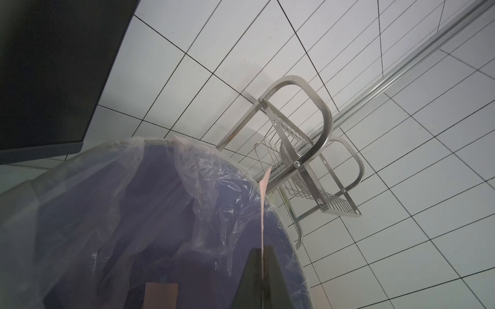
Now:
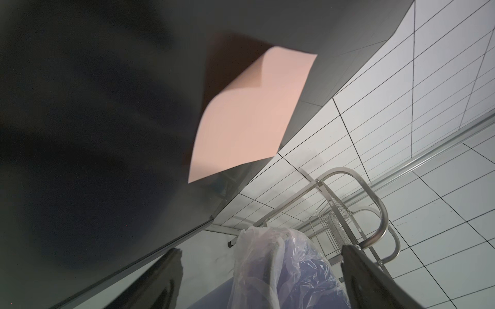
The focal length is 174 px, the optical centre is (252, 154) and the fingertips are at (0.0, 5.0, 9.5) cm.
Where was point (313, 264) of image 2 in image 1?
[235, 186]
